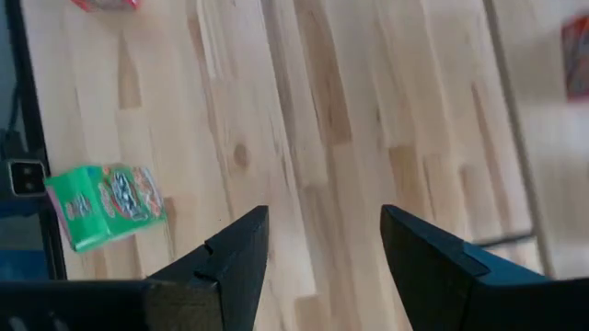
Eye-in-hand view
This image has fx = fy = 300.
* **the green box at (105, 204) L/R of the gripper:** left
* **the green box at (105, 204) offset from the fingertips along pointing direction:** 16.0 cm
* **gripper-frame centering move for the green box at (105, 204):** left: 20.0 cm; down: 8.1 cm
